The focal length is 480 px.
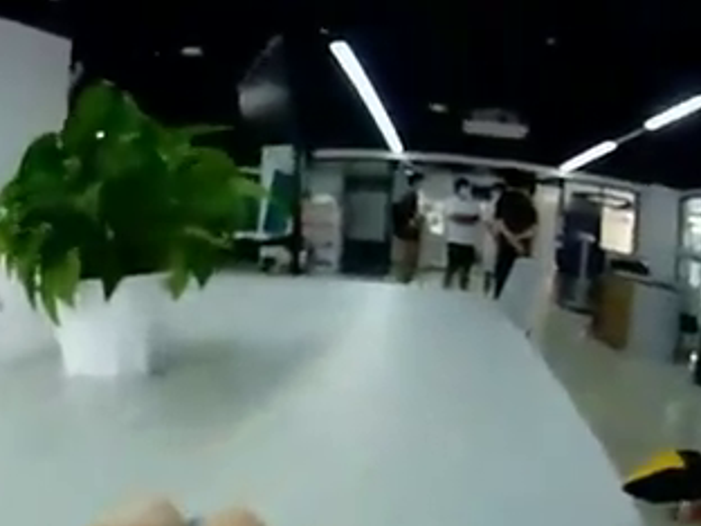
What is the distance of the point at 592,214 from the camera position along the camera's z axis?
6191mm

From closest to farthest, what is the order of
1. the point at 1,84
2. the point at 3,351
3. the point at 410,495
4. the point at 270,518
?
the point at 270,518 < the point at 410,495 < the point at 3,351 < the point at 1,84

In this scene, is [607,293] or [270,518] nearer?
[270,518]

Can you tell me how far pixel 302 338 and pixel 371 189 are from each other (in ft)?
19.52

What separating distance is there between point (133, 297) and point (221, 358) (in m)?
0.17

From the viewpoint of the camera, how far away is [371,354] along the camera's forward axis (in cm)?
72.3

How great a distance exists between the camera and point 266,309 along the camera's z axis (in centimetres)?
103.1

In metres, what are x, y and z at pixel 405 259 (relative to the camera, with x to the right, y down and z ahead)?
(0.724, -0.058, 6.254)

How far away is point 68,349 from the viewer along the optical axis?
1.718ft

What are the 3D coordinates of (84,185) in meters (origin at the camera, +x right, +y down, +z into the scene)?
(-0.265, -0.091, 0.432)

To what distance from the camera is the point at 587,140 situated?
570.5 cm

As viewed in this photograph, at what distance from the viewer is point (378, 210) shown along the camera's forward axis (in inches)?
259.63

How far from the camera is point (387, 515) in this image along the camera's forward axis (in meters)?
0.30

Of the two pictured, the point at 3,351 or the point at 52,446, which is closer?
the point at 52,446

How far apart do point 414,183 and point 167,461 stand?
21.038 ft

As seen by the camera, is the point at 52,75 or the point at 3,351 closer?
the point at 3,351

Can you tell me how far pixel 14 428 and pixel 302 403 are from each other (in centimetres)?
30.4

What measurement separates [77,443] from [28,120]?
11.009 feet

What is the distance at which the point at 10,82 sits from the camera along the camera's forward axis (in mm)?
2548

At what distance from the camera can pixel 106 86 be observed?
46.5 centimetres

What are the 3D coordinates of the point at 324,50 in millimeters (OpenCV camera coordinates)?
(-134, -1978, 4139)

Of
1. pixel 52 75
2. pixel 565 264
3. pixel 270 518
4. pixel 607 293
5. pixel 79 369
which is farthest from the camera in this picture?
pixel 565 264

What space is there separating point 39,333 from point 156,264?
0.40 m
